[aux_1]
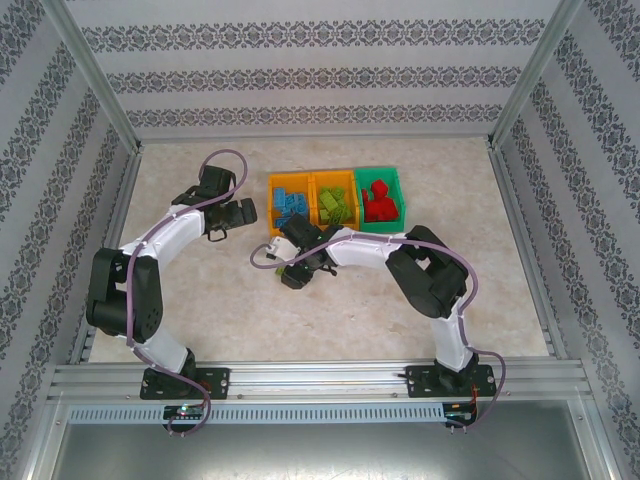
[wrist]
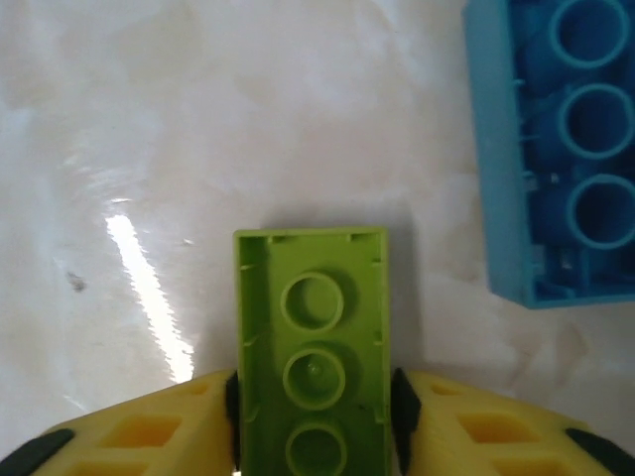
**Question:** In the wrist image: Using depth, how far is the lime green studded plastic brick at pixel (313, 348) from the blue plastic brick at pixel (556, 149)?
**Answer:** 6 cm.

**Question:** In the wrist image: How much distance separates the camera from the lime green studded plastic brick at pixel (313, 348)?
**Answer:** 8 cm.

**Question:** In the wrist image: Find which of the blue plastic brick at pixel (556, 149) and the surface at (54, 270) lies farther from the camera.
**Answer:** The surface at (54, 270).

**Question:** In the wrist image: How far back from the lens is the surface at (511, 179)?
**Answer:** 7 cm.

